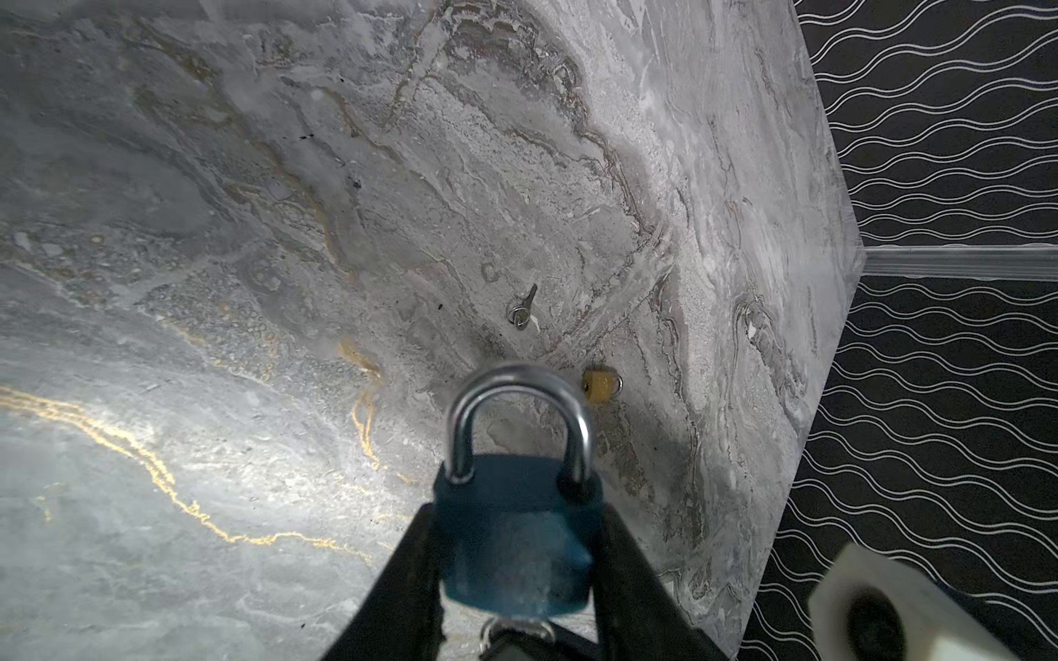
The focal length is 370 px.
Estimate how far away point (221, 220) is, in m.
0.16
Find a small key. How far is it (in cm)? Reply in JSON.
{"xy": [519, 310], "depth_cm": 25.4}
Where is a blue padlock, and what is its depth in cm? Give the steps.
Pixel: (519, 508)
Opposite edges: (434, 490), (602, 490)
Size in the image = 602 - 434 = 168 px
Actual size ≈ 3.6 cm
Depth = focal length * actual size / size in the image = 370 * 3.6 / 168 = 7.9 cm
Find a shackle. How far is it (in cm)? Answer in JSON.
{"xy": [512, 377], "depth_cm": 7.2}
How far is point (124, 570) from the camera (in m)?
0.16
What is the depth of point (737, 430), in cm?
46.0
